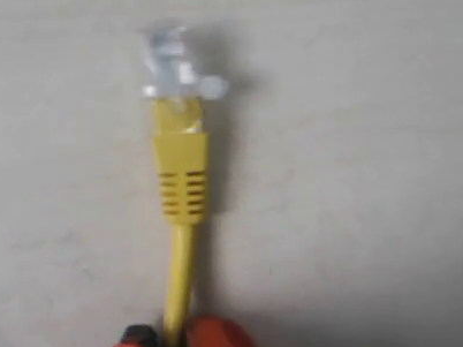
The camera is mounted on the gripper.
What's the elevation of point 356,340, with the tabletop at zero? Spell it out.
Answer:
Zero centimetres
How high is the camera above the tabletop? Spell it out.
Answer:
Twelve centimetres
